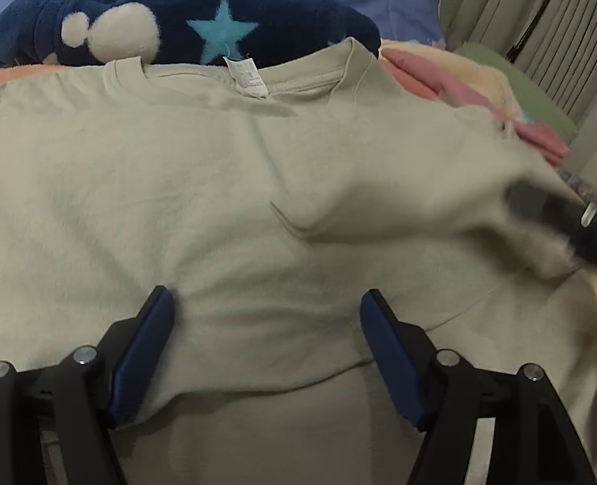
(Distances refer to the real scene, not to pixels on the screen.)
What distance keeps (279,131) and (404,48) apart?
50.9 centimetres

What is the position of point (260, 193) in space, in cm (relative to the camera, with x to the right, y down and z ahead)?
(-1.7, -2.2, 14.3)

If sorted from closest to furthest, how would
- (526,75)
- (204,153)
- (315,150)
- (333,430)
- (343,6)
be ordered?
(333,430) → (204,153) → (315,150) → (343,6) → (526,75)

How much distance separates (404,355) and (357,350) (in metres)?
0.038

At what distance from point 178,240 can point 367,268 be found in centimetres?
8.3

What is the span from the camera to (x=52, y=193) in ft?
0.359

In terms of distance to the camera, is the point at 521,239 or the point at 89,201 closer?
the point at 89,201

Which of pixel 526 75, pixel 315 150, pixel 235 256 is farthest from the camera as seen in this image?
pixel 526 75

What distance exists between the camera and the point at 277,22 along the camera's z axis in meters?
0.209

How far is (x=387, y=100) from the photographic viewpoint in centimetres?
24.8

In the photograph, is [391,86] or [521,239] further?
[391,86]

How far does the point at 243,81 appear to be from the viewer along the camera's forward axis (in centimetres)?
20.0

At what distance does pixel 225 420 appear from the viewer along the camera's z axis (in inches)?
3.75

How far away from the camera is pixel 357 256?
146mm

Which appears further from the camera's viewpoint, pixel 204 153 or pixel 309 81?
pixel 309 81

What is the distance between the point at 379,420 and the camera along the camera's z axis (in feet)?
0.358

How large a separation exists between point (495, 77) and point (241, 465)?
84.8cm

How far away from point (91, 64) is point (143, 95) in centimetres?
9.4

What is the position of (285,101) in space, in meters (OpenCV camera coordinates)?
(-0.008, -0.096, 0.205)

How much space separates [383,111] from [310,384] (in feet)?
0.689

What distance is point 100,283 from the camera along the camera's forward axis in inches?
4.00

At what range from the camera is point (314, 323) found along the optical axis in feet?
0.405

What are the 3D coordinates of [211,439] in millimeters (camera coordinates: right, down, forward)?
(-27, 67, 90)
